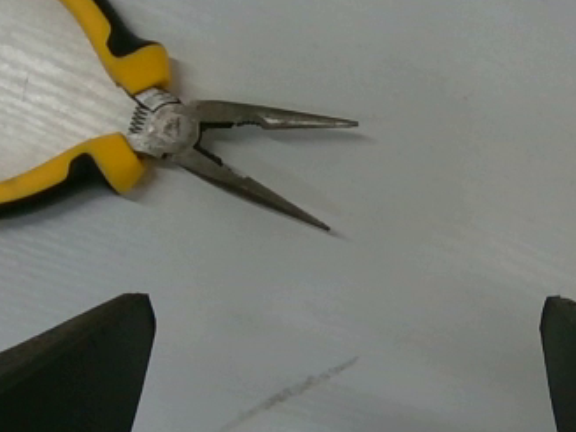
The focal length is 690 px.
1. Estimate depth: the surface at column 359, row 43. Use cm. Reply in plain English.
Approximately 24.0 centimeters.
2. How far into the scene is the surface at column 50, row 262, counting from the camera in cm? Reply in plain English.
Somewhere near 23.5 centimeters.
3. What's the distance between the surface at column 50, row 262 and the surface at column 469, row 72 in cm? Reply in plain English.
The distance is about 15.7 centimeters.
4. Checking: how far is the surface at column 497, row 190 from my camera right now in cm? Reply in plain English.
Maybe 24.3 centimeters.
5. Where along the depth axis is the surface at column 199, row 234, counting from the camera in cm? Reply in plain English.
23.7 centimeters or so.
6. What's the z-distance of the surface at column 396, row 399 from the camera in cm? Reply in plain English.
24.1 centimeters from the camera.
